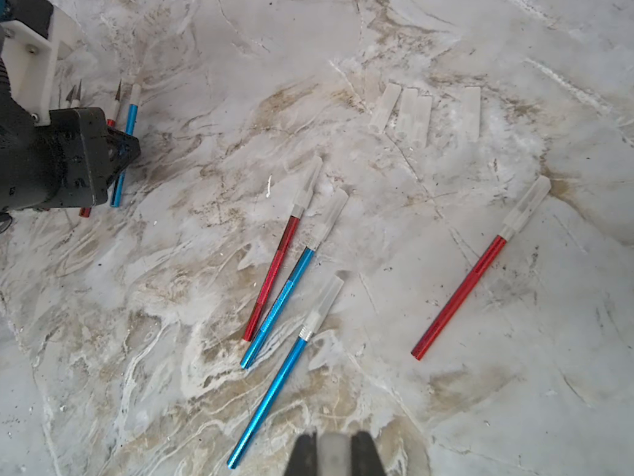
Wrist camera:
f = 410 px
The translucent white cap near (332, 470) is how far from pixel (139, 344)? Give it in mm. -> Pixel (139, 344) and the translucent white cap near (332, 470) are 304 millimeters apart.
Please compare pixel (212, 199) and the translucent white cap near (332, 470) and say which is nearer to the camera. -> Measured from the camera, the closer of pixel (212, 199) and the translucent white cap near (332, 470) is the translucent white cap near (332, 470).
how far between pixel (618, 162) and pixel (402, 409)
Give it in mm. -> As the crow flies, pixel (618, 162) to pixel (402, 409) is 209 millimeters.
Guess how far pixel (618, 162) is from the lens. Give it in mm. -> The estimated depth of pixel (618, 162) from the camera is 264 millimeters.
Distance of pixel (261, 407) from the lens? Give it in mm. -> Pixel (261, 407) sits 294 millimeters from the camera.
